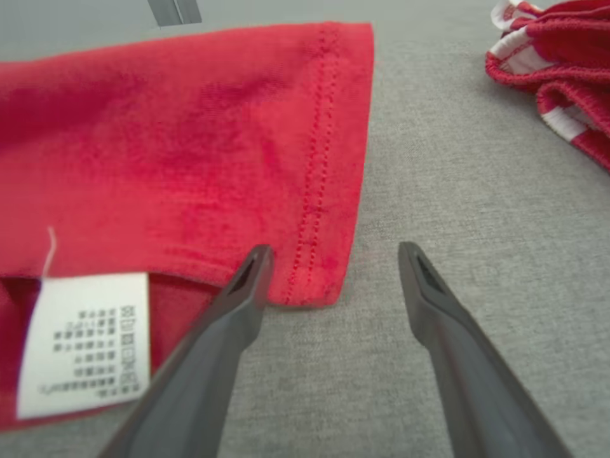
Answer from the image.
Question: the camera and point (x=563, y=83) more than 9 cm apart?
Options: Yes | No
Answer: Yes

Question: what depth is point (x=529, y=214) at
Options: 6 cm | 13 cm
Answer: 13 cm

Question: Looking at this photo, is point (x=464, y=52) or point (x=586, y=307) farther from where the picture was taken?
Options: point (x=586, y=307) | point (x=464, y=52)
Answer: point (x=464, y=52)

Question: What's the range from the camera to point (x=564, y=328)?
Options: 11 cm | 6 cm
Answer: 11 cm

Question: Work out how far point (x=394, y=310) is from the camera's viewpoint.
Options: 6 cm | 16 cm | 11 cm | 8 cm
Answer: 11 cm

